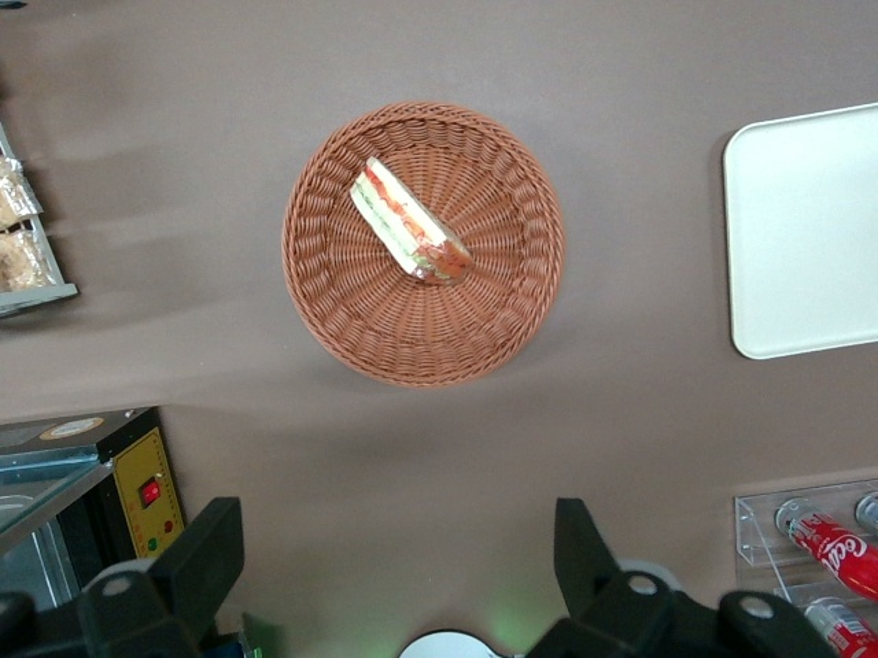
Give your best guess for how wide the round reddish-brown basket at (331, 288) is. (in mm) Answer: 291 mm
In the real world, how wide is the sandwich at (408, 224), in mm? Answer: 55 mm
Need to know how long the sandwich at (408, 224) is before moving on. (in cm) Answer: 14.9 cm
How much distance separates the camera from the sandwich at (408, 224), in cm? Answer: 54.2 cm
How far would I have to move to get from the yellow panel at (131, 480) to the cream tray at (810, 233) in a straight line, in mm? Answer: 803 mm
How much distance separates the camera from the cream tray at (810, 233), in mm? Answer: 598 mm
